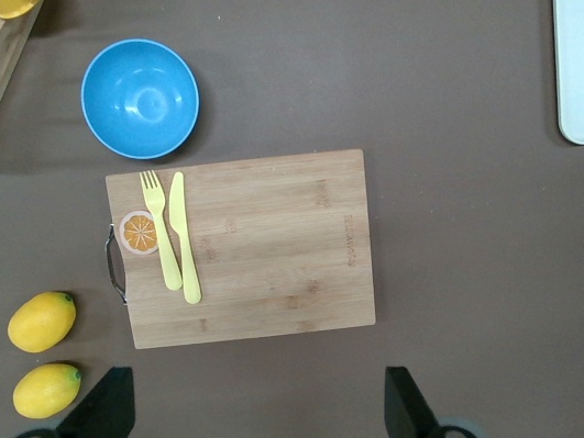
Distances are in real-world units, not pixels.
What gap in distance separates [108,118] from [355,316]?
40.4cm

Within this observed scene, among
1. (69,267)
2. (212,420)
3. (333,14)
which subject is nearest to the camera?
(333,14)

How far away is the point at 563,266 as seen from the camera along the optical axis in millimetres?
590

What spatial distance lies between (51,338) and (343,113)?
1.535 ft

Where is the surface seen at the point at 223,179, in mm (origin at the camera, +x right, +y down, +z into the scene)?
(-87, -50, 541)

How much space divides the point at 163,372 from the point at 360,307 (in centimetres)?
28.8

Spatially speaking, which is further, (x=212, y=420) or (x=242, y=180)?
(x=212, y=420)

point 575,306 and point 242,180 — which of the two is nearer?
point 242,180

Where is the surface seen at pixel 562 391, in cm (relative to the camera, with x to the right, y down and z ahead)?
(39.2, 25.0, 61.9)

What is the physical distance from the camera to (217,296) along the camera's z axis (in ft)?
1.85

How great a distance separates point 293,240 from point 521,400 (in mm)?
411

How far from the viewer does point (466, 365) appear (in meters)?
0.61

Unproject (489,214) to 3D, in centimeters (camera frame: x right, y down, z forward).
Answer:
(26.7, -0.6, 57.5)

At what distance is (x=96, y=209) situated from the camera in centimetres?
55.5

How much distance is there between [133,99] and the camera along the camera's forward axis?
1.708 feet

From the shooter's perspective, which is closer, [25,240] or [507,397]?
[25,240]

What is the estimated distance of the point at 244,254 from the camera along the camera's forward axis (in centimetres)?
55.7

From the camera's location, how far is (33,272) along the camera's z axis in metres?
0.56

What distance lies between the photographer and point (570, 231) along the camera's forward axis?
0.58m

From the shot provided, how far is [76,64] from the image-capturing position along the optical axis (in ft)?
1.73

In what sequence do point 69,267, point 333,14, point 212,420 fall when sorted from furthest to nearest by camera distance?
1. point 212,420
2. point 69,267
3. point 333,14

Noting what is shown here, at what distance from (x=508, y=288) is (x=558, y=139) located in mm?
210

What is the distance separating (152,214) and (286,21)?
29.6cm
